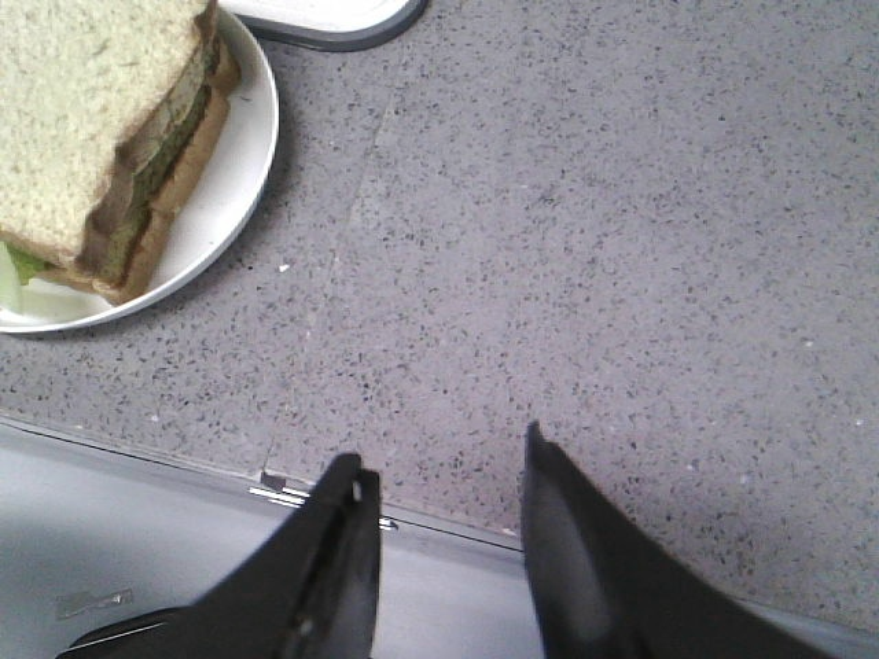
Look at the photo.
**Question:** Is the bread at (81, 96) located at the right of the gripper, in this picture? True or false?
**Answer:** False.

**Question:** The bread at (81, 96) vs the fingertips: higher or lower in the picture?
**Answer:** Higher.

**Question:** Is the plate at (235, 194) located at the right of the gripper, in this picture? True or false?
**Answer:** False.

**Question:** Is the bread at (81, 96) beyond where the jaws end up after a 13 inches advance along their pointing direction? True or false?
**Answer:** False.

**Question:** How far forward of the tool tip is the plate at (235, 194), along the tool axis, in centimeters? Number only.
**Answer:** 19.2

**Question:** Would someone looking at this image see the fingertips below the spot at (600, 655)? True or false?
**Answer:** False.

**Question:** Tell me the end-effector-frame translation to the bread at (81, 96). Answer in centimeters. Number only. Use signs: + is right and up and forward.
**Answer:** (-14.7, 5.6, 18.9)

